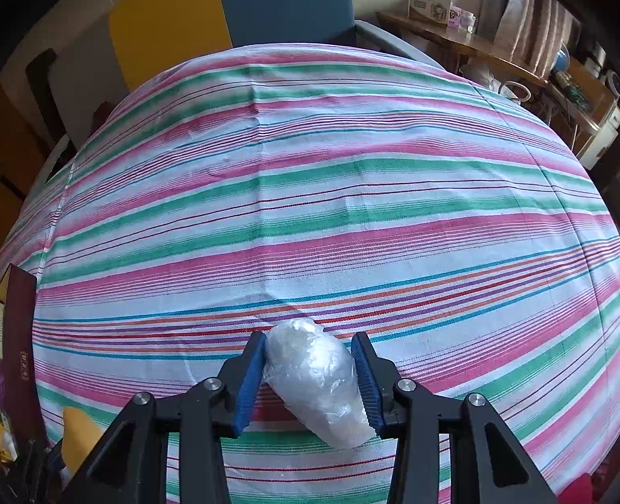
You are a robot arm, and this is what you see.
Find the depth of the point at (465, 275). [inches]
5.6 in

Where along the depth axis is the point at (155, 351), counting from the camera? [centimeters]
13.4 cm

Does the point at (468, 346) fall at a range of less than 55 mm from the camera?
no

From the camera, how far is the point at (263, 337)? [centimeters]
11.4 cm

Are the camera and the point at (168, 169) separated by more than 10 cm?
yes

